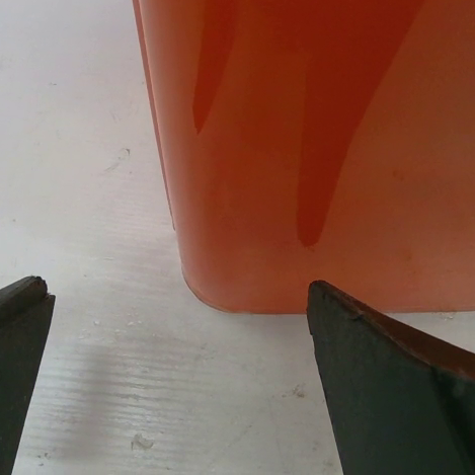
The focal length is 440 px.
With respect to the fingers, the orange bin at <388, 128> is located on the right.
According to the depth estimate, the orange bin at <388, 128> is 106mm from the camera.
